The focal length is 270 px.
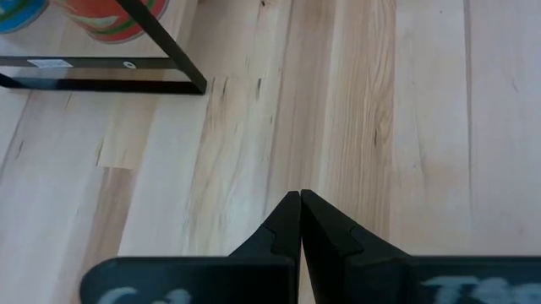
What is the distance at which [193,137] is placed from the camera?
0.204 m

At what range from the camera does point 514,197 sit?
155mm

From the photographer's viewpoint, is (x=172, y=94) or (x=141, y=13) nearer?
(x=141, y=13)

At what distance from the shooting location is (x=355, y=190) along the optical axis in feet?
0.567

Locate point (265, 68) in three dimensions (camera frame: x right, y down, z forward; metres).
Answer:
(-0.006, -0.066, 0.209)

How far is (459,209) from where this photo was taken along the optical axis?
15.9cm

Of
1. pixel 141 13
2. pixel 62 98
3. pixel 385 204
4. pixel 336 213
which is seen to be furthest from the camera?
pixel 62 98

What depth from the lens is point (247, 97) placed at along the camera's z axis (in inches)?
8.07

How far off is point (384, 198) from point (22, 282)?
0.861 ft

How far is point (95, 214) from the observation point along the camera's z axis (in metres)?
0.202

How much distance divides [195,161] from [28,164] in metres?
0.151

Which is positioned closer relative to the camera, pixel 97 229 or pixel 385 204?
pixel 385 204

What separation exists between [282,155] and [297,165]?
13 millimetres

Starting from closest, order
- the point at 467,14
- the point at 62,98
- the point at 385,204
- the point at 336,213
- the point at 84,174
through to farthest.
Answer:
the point at 336,213 < the point at 385,204 < the point at 467,14 < the point at 84,174 < the point at 62,98

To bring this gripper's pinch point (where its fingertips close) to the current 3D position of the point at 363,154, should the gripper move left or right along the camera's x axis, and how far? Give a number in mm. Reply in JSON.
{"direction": "right", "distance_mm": 49}

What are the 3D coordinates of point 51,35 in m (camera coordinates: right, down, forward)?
(-0.160, -0.087, 0.195)

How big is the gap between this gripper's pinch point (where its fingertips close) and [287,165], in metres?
0.077

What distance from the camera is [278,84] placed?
0.203 m

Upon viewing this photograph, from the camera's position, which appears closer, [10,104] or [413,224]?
[413,224]

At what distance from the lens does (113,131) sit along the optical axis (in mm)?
219

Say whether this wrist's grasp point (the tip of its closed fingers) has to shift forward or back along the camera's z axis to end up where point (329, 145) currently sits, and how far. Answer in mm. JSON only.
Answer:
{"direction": "forward", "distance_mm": 74}

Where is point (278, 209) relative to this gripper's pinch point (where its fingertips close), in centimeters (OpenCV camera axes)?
(-0.8, -0.2, -2.3)

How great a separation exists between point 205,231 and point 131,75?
14.7cm

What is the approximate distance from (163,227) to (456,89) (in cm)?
21.8

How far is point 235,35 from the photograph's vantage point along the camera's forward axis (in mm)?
222

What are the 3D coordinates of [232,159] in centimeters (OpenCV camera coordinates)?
(-2.9, 0.3, 19.4)

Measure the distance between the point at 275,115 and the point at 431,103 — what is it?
0.104m
